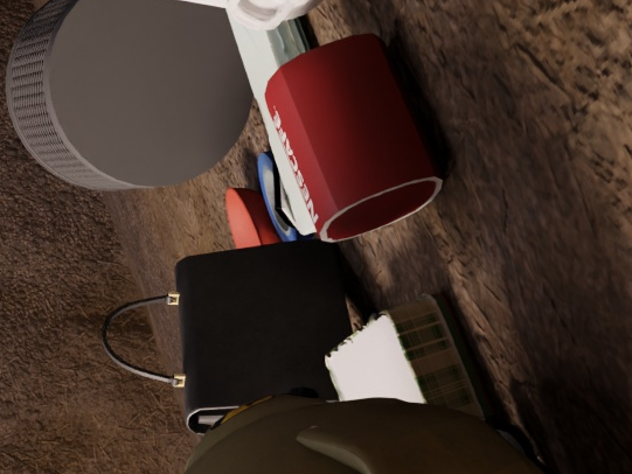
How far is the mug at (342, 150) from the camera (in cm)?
67.3
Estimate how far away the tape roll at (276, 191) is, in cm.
99.5
